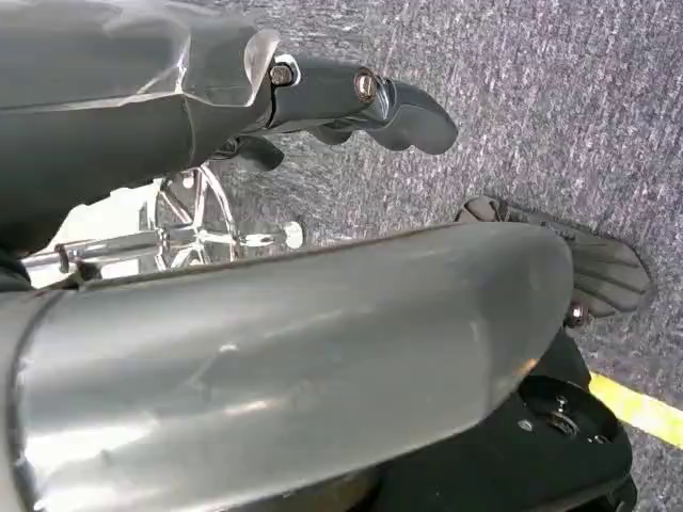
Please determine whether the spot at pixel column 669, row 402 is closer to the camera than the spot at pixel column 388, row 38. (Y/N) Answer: Y
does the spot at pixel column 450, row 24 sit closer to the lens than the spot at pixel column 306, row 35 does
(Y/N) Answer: Y
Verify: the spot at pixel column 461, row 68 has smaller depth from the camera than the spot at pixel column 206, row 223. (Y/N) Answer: Y
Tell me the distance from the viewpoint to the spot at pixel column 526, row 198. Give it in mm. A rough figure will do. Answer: About 596 mm
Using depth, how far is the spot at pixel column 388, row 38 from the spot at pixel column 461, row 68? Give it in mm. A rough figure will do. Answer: About 126 mm
